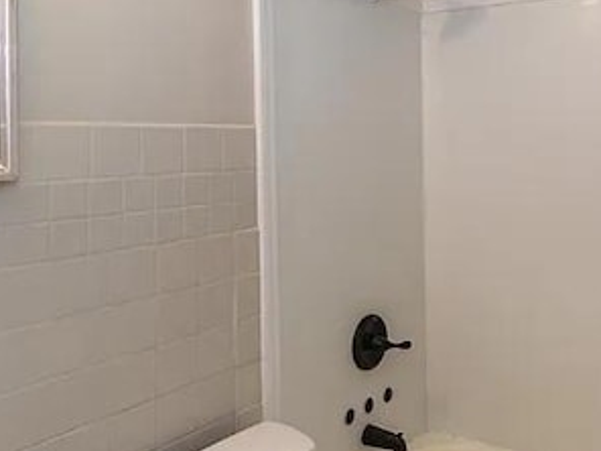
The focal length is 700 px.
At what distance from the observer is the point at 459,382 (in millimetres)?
2344

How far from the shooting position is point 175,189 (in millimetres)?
1584

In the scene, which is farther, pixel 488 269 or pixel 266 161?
pixel 488 269

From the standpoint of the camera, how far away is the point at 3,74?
1297 mm

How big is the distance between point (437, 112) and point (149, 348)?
1213mm

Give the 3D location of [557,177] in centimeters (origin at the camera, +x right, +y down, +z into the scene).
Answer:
(78, -14, 204)

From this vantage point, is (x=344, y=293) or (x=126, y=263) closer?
(x=126, y=263)

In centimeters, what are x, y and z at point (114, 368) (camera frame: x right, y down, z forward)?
(-35, 28, 152)

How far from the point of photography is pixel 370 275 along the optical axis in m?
2.14

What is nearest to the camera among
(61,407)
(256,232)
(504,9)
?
(61,407)

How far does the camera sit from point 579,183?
78.4 inches

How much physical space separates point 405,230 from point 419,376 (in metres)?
0.50

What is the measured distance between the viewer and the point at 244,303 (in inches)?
69.2

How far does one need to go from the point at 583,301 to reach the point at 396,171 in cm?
70

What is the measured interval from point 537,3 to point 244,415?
1426 millimetres

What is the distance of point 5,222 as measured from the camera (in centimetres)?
134

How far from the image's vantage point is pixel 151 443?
1.59 m

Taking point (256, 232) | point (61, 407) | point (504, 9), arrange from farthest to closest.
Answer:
point (504, 9), point (256, 232), point (61, 407)

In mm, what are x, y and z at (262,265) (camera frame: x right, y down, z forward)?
(-82, 93, 1785)

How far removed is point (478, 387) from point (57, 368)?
136cm

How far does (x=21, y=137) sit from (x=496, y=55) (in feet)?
4.59

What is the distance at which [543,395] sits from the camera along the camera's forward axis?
2151mm

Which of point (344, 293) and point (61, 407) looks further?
point (344, 293)
